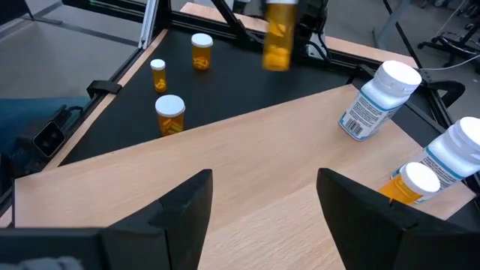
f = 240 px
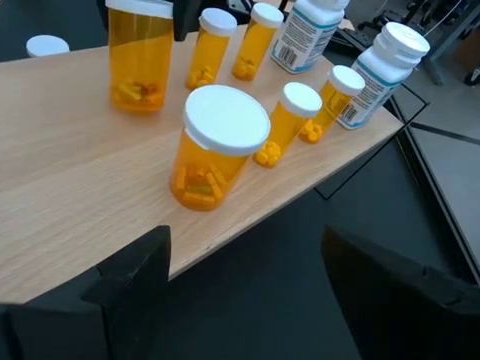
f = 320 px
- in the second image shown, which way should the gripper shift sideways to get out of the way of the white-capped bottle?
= left
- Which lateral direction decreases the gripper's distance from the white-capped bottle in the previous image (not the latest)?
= right
